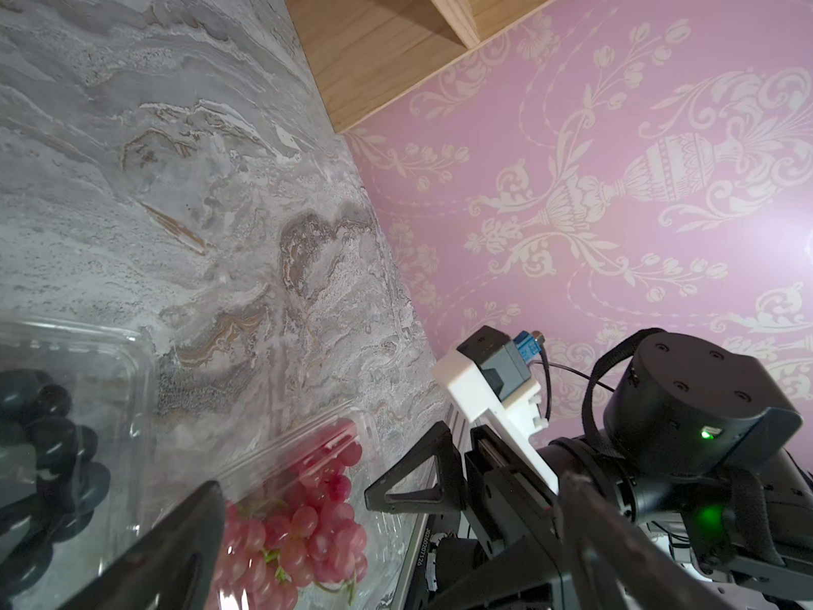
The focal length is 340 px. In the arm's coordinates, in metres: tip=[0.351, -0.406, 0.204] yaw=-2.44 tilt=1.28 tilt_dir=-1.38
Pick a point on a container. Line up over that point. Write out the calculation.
Container: at (82, 371)
Going straight down, the gripper lands at: (90, 500)
Offset right in the picture ≈ -0.026 m
Offset up in the picture ≈ 0.059 m
Picture right, in the arm's axes = (cos(yaw), sin(yaw)) = (cos(-2.44), sin(-2.44)) = (-0.764, -0.645)
Picture up, in the arm's axes = (-sin(yaw), cos(yaw)) = (0.645, -0.764)
Move = offset right * picture right + offset up * picture up = -0.026 * (-0.764, -0.645) + 0.059 * (0.645, -0.764) = (0.058, -0.028) m
Goal = tip + move = (0.351, -0.406) + (0.058, -0.028) = (0.409, -0.434) m
Length of the move = sqrt(0.058^2 + (-0.028)^2) = 0.064 m
Lined up before moving (within 0.02 m)? 0.064 >= 0.02, so no
